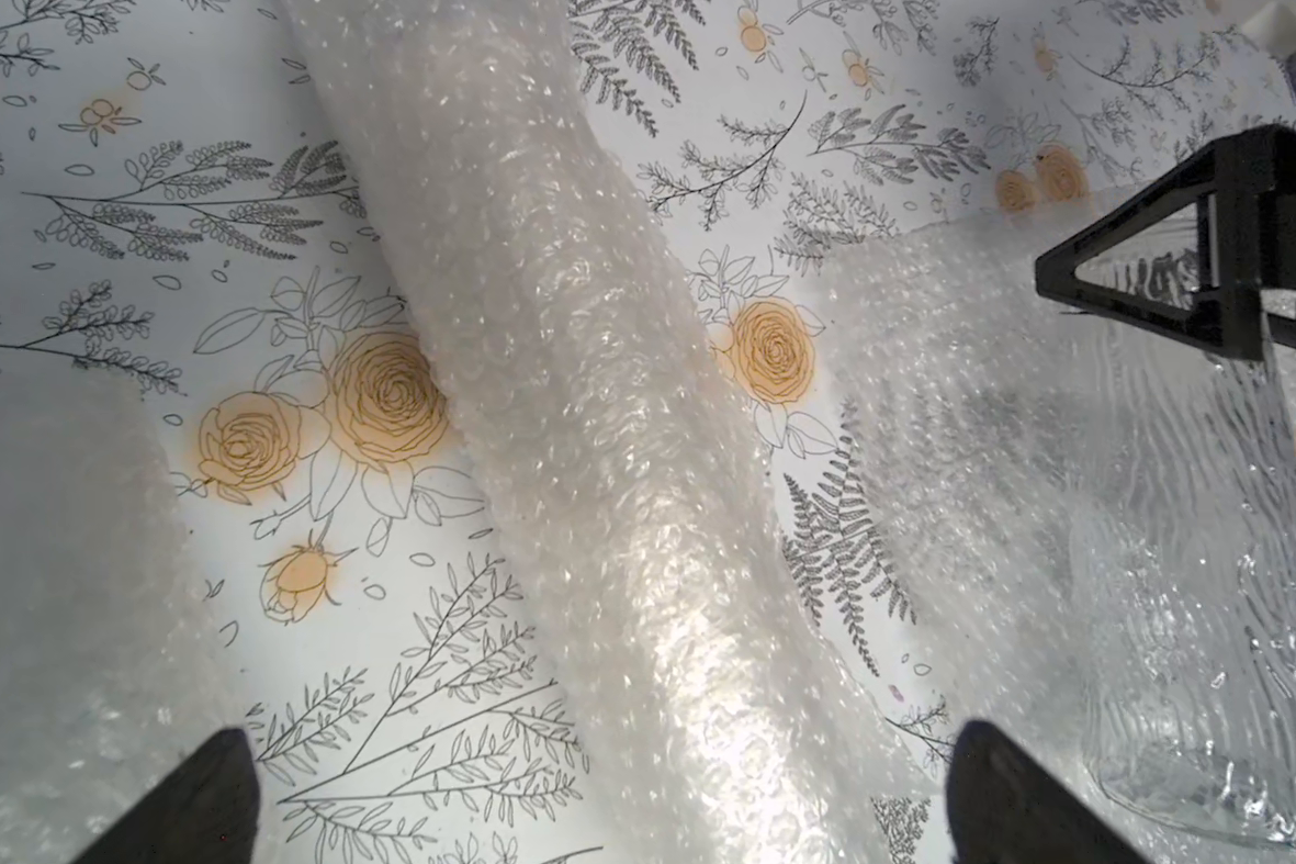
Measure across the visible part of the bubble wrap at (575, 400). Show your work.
Real size ≈ 7.0 cm
Edge pixels: (467, 446), (706, 345)
Apparent size = √((706 - 467)² + (446 - 345)²) = 259 px
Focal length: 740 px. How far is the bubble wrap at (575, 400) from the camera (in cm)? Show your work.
Distance from the camera = focal length × real size / apparent size = 740 × 7.0 / 259 = 20.0 cm
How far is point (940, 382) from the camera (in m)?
0.321
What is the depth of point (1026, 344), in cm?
34.9
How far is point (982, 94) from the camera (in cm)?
37.5
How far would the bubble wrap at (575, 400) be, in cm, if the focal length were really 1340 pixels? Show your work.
Distance from the camera = focal length × real size / apparent size = 1340 × 7.0 / 259 = 36.2 cm
